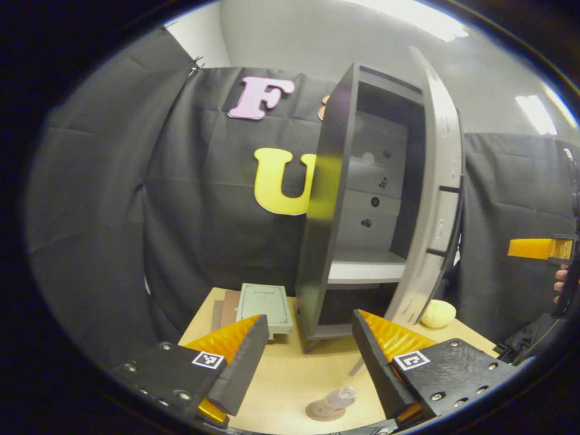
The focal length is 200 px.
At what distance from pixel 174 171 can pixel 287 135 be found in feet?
1.845

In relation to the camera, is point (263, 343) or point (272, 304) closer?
point (263, 343)

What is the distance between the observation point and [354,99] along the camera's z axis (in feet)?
1.111

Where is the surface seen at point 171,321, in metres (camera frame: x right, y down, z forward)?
(-0.725, 0.678, 0.825)

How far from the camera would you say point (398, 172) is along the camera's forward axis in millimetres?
691

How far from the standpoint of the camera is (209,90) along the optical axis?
2.450 ft

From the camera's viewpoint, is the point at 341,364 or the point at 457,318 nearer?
the point at 341,364

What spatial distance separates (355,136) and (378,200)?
30.4 cm

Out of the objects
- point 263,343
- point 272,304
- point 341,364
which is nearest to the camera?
point 263,343

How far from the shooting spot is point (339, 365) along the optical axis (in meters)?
0.423

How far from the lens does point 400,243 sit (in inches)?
26.39

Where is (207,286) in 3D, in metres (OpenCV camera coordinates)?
(-0.423, 0.383, 0.851)

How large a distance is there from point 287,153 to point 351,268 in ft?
2.033

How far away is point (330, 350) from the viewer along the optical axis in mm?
498

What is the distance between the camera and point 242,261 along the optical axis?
856 mm

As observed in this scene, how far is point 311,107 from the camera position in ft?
2.737

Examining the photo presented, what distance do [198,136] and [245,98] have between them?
32.4 centimetres
